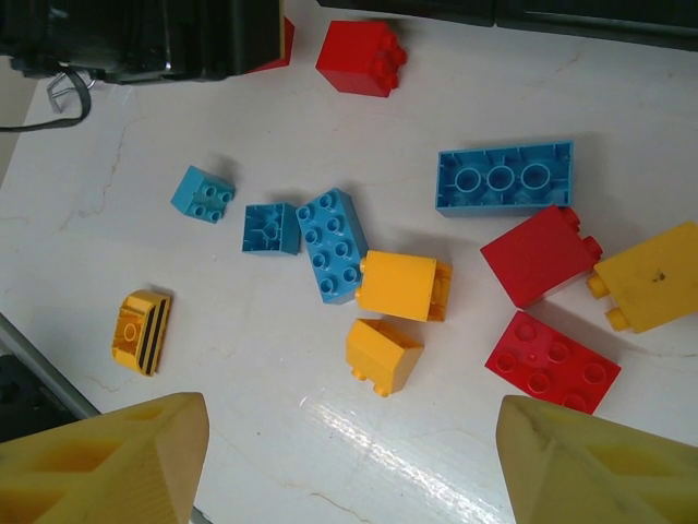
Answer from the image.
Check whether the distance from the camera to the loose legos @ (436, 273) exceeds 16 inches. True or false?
False
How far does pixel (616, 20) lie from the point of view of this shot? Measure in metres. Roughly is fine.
0.19 metres
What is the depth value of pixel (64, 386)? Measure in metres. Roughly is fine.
0.39 metres
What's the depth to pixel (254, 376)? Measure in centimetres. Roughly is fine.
29 centimetres
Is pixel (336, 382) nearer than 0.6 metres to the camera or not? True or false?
True
